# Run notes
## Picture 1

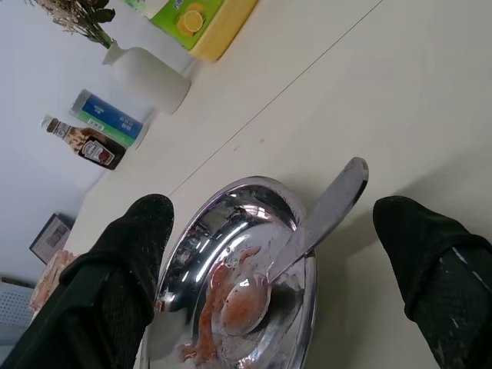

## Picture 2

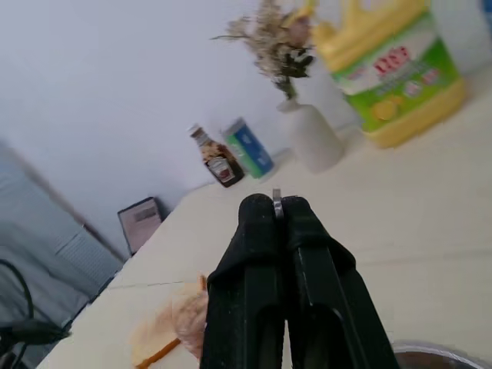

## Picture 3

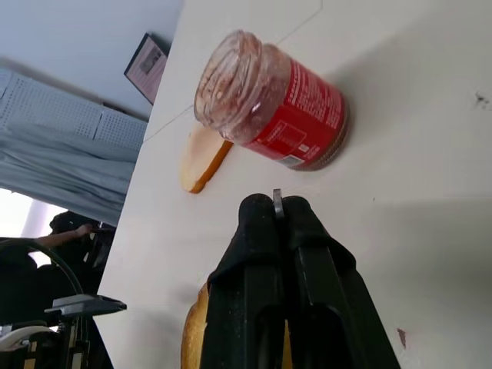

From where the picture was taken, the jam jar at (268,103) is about 6.3 inches away.
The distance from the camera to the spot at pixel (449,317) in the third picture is 4.6 inches.
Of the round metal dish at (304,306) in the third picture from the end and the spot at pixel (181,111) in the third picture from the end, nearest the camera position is the round metal dish at (304,306) in the third picture from the end.
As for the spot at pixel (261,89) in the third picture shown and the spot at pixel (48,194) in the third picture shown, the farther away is the spot at pixel (48,194) in the third picture shown.
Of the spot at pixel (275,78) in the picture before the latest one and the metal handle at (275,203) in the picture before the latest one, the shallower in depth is the metal handle at (275,203) in the picture before the latest one.
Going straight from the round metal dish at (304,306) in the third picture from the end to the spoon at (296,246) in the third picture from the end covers 1.1 inches.
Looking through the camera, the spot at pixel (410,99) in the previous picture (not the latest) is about 16.8 inches away.
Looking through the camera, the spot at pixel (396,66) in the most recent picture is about 6.9 inches away.
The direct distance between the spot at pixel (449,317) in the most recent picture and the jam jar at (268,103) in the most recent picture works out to 4.8 inches.
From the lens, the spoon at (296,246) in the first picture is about 5.3 inches away.
